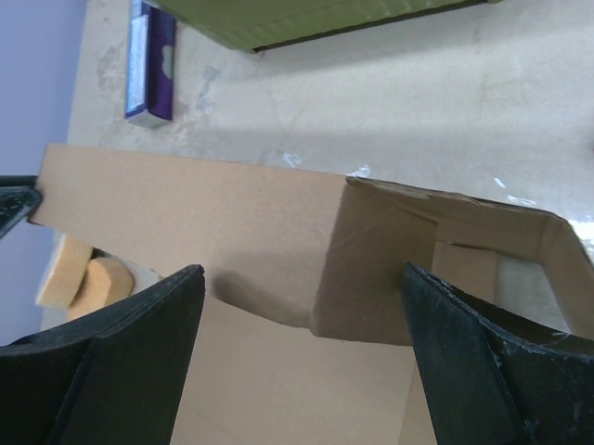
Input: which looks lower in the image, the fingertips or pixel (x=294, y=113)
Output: The fingertips are lower in the image.
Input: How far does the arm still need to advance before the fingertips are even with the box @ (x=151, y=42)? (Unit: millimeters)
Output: Roughly 392 millimeters ahead of the tips.
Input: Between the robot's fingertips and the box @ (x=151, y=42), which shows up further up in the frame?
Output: In the frame, the box @ (x=151, y=42) appears further up.
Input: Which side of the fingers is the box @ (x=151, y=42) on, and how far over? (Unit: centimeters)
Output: About 19.3 centimeters left.
